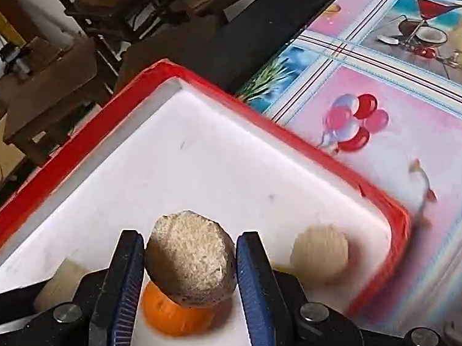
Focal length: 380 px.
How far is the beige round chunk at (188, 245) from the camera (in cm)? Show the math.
Actual span ≈ 3.3 cm
Edges: (187, 210), (191, 307)
Apparent span = √((191 − 187)² + (307 − 210)²) = 97 px
Distance = focal length × actual span ÷ apparent span = 380 × 3.3 ÷ 97 = 12.9 cm
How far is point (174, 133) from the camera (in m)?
0.265
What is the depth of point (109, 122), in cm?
27.2
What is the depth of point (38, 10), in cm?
177.8
